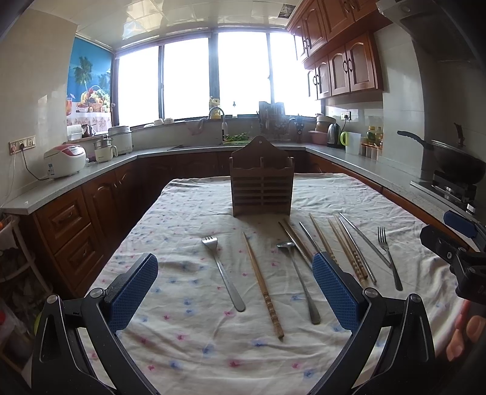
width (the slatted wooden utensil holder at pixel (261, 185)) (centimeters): 14.5
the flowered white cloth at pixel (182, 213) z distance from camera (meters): 0.472
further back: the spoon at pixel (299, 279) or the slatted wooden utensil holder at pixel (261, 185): slatted wooden utensil holder
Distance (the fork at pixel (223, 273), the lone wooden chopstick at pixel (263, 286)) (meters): 0.064
